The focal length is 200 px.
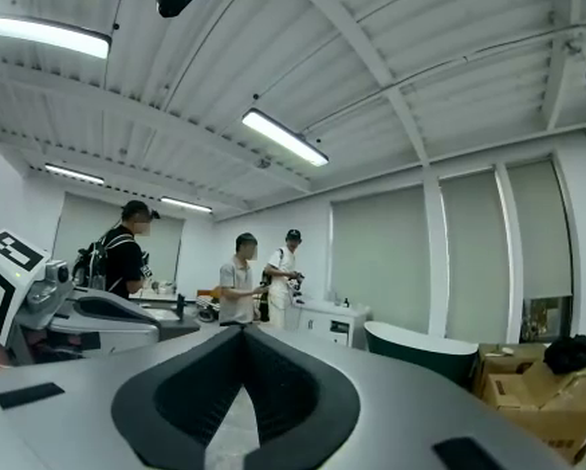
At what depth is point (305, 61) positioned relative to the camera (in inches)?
53.23

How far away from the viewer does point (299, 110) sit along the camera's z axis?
6.388 feet

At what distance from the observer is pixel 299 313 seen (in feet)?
9.897

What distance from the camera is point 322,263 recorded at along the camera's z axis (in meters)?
3.511

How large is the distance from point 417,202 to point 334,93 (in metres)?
1.961

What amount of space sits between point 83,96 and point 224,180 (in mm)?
2630

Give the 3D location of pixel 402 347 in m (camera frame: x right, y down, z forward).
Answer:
(1.149, 1.129, 1.883)

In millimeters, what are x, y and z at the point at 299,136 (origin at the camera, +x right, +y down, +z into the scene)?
(99, -1055, 2054)

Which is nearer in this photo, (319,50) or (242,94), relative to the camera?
(319,50)

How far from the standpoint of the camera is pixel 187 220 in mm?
4840

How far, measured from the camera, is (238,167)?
309.1 centimetres

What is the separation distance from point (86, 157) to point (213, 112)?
2.639m

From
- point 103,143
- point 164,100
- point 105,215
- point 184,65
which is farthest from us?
point 105,215

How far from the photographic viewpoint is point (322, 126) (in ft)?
7.265

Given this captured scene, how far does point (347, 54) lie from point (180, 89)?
1.548 metres

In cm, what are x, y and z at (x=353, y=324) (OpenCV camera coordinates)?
(79.4, 113.5, 252.4)

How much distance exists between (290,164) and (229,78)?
1.708 meters

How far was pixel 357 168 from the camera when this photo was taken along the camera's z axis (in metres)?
3.120

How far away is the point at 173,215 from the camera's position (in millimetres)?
4603

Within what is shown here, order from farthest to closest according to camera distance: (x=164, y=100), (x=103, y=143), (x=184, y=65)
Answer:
1. (x=103, y=143)
2. (x=164, y=100)
3. (x=184, y=65)

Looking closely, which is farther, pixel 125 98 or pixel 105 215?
pixel 105 215

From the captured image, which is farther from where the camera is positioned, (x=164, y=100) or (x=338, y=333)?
(x=338, y=333)

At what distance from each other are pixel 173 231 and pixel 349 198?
4.210 metres
